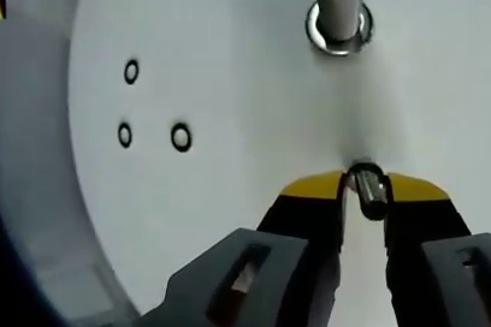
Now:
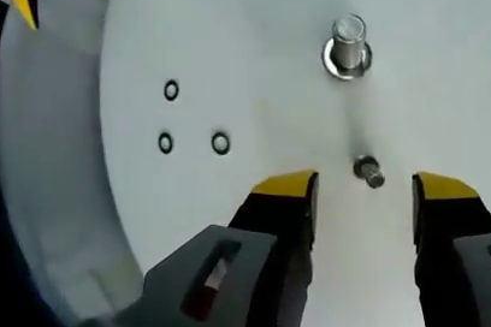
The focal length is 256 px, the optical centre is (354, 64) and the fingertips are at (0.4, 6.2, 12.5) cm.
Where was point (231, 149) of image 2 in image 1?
[193, 145]
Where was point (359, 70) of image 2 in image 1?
[356, 42]
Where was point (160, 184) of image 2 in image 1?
[121, 181]
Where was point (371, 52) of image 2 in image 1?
[372, 20]
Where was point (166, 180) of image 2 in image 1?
[126, 177]
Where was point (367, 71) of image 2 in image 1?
[367, 44]
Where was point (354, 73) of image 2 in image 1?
[349, 47]
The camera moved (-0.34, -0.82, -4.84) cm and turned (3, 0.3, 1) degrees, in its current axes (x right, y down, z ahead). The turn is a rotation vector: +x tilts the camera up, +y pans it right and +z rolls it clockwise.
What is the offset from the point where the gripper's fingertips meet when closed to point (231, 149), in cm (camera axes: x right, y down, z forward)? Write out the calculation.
Match in image 1: (193, 145)
Lens distortion: too large to triangulate
Depth ≈ 17.5 cm
Right of the camera ≈ -9.5 cm
Down from the camera ≈ 6.6 cm
From the fingertips = (right, down, depth) − fingertips = (-9.5, 6.6, 17.5) − (0.4, 6.2, 12.5) = (-9.9, 0.4, 5.0) cm
Between the fingers? no
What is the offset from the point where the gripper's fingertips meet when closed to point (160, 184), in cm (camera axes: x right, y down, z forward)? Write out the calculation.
Match in image 1: (121, 181)
Lens distortion: too large to triangulate
Depth ≈ 16.0 cm
Right of the camera ≈ -17.2 cm
Down from the camera ≈ 10.7 cm
From the fingertips = (right, down, depth) − fingertips = (-17.2, 10.7, 16.0) − (0.4, 6.2, 12.5) = (-17.6, 4.5, 3.5) cm
Between the fingers? no
